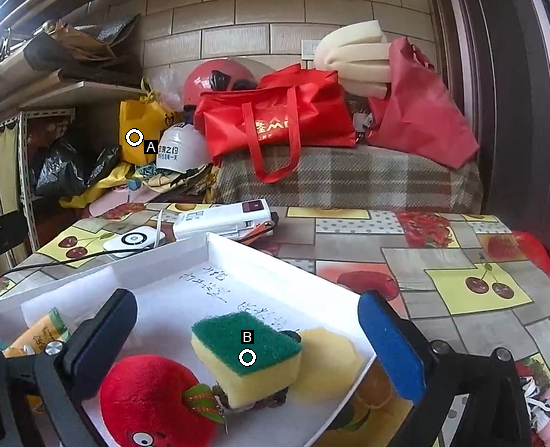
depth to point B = 119 mm.
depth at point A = 731 mm.
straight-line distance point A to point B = 826 mm.
